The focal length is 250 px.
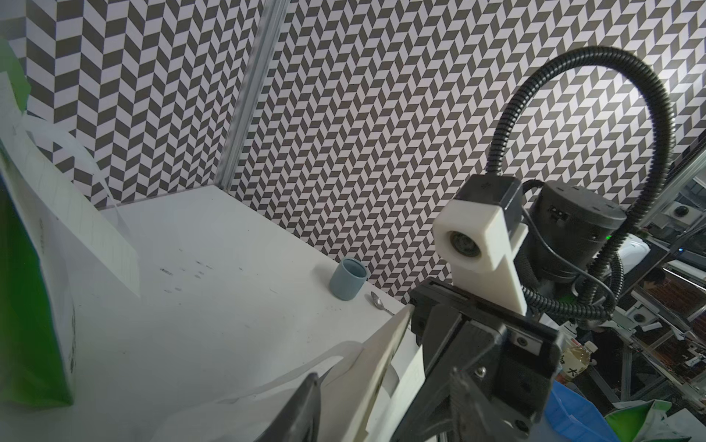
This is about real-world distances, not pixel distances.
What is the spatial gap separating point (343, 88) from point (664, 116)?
601 mm

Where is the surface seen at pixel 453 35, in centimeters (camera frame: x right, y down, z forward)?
(17.4, -41.5, 54.2)

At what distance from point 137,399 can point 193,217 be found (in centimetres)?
36.4

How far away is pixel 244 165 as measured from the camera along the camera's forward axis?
2.326 feet

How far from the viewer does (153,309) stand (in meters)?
0.350

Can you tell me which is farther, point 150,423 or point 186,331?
point 186,331

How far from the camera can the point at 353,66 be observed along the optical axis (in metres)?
0.590

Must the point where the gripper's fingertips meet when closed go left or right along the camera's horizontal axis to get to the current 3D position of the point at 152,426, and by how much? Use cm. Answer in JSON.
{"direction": "left", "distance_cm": 23.8}

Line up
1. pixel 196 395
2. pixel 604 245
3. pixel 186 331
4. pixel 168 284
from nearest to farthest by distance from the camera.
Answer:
pixel 604 245, pixel 196 395, pixel 186 331, pixel 168 284

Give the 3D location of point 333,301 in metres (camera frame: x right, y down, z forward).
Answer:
(-0.093, 0.139, 0.569)

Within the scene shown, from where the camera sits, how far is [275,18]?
1.845 feet

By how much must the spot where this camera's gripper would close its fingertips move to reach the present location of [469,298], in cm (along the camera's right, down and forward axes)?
(6.7, -1.0, 8.1)

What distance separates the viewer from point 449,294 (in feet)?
0.599

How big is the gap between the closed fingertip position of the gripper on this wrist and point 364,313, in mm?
513

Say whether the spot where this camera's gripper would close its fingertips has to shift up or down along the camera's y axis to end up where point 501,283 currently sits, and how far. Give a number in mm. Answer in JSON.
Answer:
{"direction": "up", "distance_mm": 23}

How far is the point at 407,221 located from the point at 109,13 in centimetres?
62.8

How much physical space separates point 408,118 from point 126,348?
2.105 ft

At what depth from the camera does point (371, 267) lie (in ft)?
2.541

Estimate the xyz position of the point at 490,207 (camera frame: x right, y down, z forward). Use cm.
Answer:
(5.9, -1.4, 12.6)

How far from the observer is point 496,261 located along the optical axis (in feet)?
0.440

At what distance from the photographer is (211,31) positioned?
45.8 centimetres

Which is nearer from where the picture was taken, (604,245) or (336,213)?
(604,245)

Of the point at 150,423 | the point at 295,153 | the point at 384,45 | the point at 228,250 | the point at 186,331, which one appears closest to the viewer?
the point at 150,423

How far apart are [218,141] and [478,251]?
2.285ft

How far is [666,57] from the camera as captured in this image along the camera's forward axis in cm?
51.6

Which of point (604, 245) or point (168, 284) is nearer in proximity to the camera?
point (604, 245)

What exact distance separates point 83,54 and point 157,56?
0.095m
